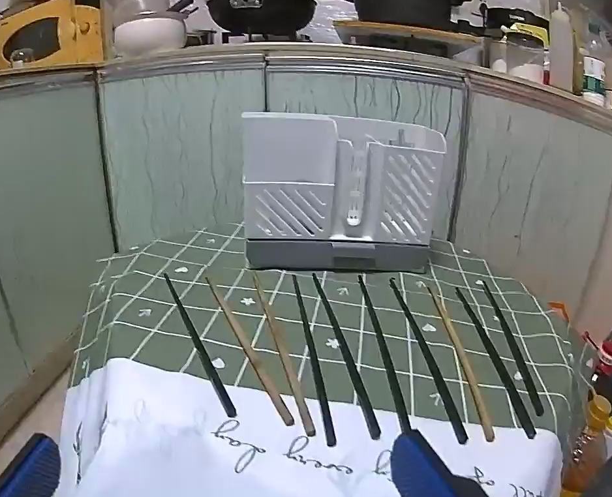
How far is point (34, 256) beyond point (419, 265) as seen from the camera? A rough figure will do.
Answer:
Point (34, 256) sits 23 cm further back.
Camera-to-point (235, 283) range? A rough figure will do.
Answer:
Close to 45 cm.
Camera distance of point (290, 273)? A rough figure will do.
Answer:
I'd estimate 49 cm.
Give me the depth of point (15, 430). A rough figure will do.
Answer:
67 cm, roughly.
distance from camera to point (367, 227)? A rough figure will do.
Answer:
It's roughly 49 cm from the lens.
What is the distance between the camera and point (433, 375)? A rough figure will do.
Answer:
Roughly 33 cm.
how far point (367, 227) from point (235, 283)
A rough figure will do.
Answer:
That's roughly 17 cm.
